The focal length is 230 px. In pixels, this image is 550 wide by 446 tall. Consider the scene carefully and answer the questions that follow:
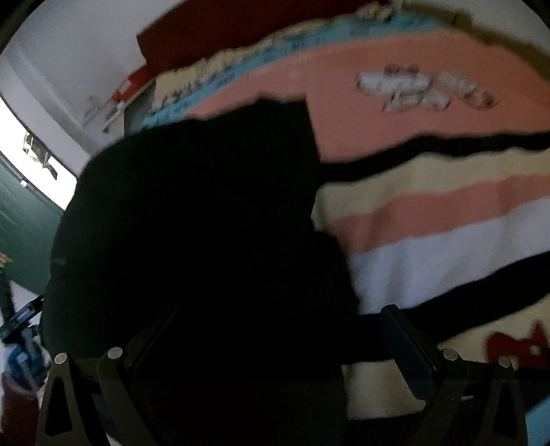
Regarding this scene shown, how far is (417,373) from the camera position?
0.194 ft

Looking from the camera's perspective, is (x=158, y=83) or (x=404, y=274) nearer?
(x=404, y=274)

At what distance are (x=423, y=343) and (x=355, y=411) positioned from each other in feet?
0.297

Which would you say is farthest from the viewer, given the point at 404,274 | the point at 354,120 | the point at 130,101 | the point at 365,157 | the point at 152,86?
the point at 152,86

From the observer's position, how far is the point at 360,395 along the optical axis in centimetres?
11.4

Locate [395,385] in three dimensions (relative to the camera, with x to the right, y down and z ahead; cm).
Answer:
(8.3, 11.2, 11.0)

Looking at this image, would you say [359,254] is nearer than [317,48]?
Yes

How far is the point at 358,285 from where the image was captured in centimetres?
16.5

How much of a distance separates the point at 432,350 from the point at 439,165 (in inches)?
8.07

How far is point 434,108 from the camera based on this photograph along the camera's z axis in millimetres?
244

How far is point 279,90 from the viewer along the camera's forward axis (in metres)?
0.461

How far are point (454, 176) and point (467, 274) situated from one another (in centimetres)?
10.7

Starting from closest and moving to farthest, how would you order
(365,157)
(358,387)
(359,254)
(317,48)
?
(358,387) → (359,254) → (365,157) → (317,48)

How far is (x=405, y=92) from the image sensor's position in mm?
292

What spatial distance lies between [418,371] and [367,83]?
452 mm

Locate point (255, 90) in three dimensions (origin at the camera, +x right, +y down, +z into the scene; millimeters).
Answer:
(-52, -344, 516)

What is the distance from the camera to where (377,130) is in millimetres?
264

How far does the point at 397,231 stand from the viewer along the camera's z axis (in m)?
0.175

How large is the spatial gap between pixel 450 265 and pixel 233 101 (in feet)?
1.919

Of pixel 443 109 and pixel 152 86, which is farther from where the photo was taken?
pixel 152 86

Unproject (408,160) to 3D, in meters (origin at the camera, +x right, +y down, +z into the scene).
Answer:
(0.143, -0.070, 0.209)

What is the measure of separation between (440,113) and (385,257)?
24.9cm

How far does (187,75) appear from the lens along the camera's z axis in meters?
1.032
